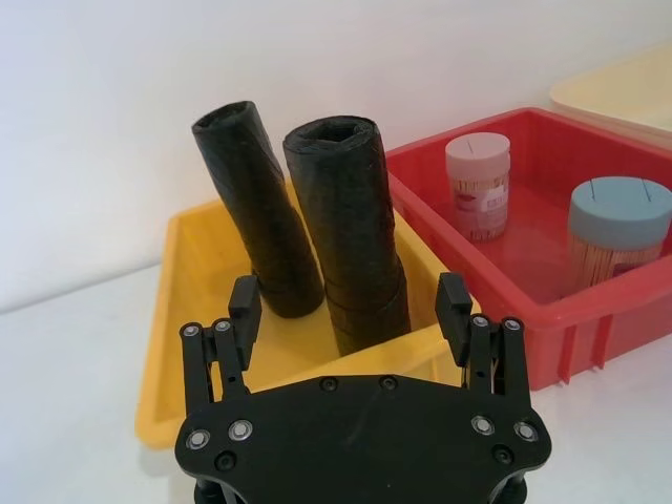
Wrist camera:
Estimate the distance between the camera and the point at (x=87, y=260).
17.7 inches or so.
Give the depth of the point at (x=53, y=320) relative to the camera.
Somewhere near 16.3 inches.
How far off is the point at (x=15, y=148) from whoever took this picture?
I'd estimate 14.7 inches.
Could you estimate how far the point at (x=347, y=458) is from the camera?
The camera is 3.6 inches from the point at (x=347, y=458).
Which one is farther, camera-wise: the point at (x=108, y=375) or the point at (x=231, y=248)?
The point at (x=231, y=248), it's more distant.
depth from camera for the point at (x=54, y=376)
Somewhere near 13.6 inches.
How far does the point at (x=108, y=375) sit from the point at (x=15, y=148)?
Roughly 8.9 inches.
